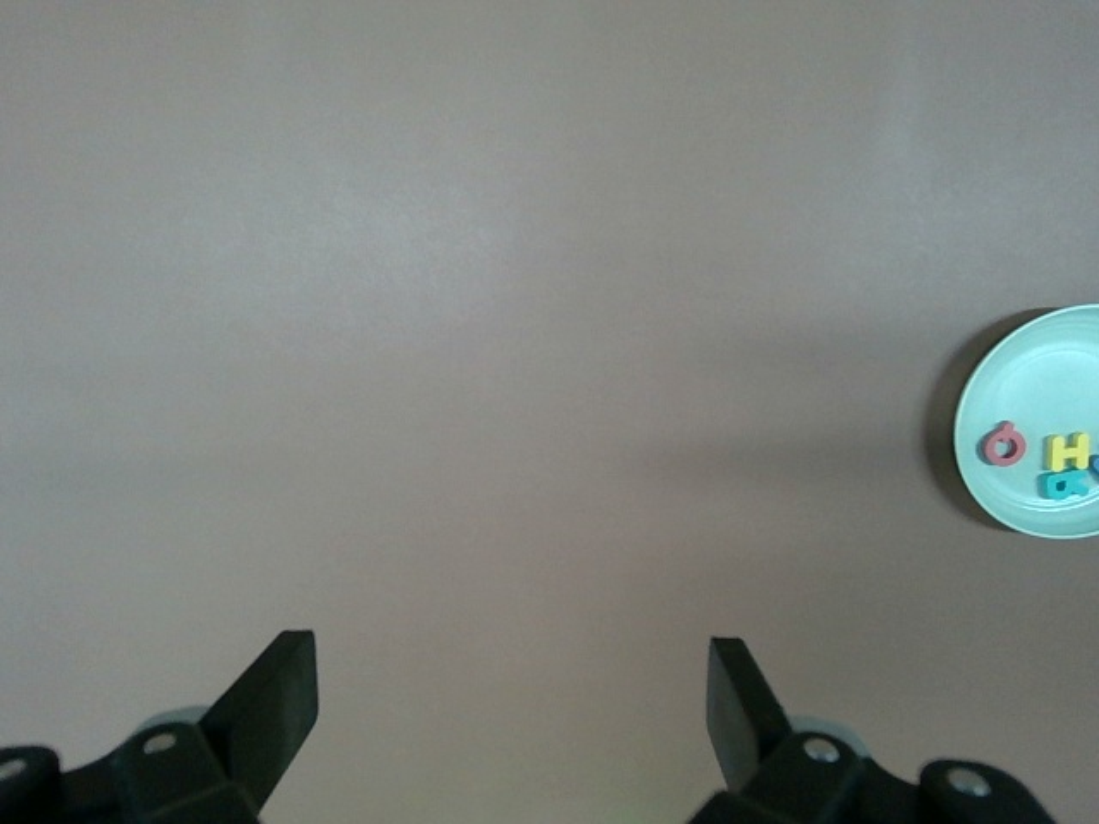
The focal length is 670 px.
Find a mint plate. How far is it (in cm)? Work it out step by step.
Pixel: (1031, 368)
Edges: (1025, 325), (1025, 533)
Size in the image = 533 − 325 = 208 px
Real size ≈ 17.8 cm
Depth = focal length × real size ÷ size in the image = 670 × 17.8 ÷ 208 = 57.3 cm
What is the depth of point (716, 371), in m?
0.577
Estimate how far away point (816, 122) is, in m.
0.534
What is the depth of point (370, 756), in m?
0.668
